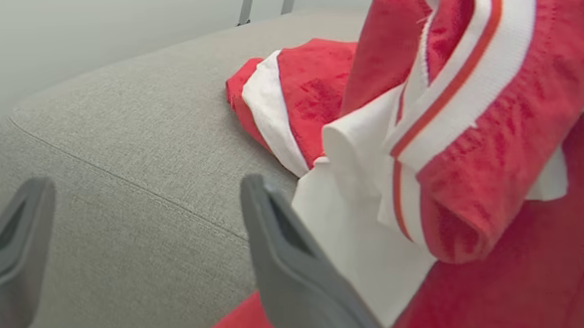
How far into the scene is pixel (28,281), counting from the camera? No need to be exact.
8 centimetres
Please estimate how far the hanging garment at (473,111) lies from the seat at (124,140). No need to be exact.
33 centimetres
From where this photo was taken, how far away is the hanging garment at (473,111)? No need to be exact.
16 centimetres
